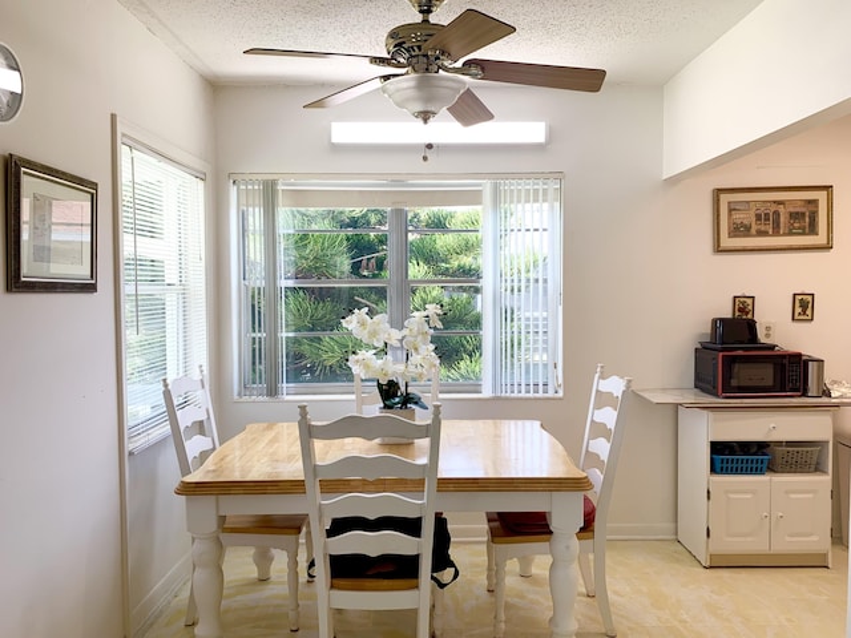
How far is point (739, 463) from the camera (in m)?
3.154
